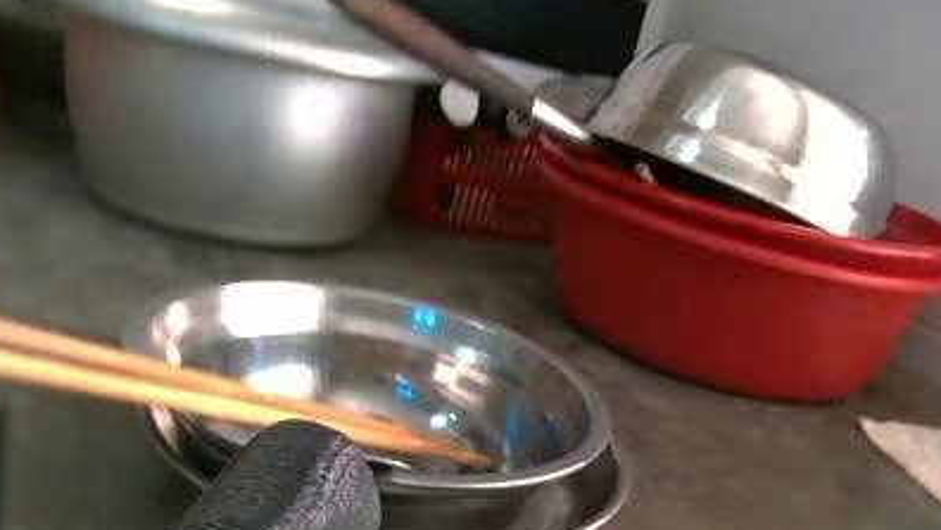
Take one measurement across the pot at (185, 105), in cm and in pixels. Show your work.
Real span: about 19.1 cm
Opposite edges: (65, 87), (408, 139)
Span in pixels = sqrt((408 - 65)^2 + (139 - 87)^2) = 347 px
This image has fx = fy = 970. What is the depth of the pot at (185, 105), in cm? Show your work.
Distance = focal length * real span / span in pixels = 970 * 19.1 / 347 = 53.4 cm
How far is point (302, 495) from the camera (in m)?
0.08
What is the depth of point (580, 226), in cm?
54.4
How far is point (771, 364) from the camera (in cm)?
53.6
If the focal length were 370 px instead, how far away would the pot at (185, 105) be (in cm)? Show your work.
Distance = focal length * real span / span in pixels = 370 * 19.1 / 347 = 20.4 cm
